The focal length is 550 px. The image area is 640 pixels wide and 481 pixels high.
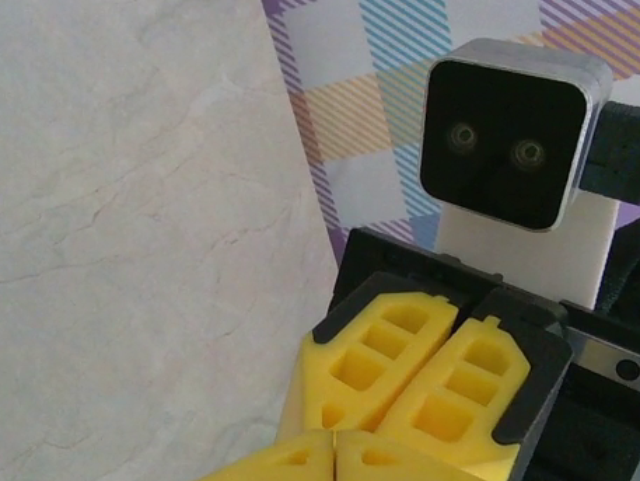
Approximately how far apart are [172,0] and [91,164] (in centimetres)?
16.5

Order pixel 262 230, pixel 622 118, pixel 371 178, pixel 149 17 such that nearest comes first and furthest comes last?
pixel 622 118
pixel 149 17
pixel 262 230
pixel 371 178

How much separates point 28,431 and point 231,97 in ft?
1.003

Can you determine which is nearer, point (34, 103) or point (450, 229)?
point (450, 229)

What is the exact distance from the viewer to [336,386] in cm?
11.4

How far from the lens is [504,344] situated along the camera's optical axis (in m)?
0.128

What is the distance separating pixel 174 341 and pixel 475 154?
0.274m

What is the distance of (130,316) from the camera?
33.3cm

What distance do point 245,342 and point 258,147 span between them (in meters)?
0.176

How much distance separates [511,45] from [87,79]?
0.864ft

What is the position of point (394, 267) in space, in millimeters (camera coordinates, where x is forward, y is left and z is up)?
(170, -23, -8)

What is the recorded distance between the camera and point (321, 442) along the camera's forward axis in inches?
3.25

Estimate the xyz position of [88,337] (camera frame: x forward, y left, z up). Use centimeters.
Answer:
(30.2, 12.7, -5.3)

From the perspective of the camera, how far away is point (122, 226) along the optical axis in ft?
1.105

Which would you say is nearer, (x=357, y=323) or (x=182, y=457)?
(x=357, y=323)

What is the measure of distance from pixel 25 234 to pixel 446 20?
0.461m

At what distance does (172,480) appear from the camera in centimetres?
34.8

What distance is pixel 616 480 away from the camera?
14.4 cm

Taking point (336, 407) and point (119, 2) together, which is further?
point (119, 2)

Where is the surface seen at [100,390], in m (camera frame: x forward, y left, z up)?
(0.305, 0.122, -0.083)

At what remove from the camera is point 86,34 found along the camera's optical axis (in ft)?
1.079

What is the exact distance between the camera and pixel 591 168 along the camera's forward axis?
139mm

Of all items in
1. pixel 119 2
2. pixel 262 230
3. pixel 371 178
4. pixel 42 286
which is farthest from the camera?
pixel 371 178
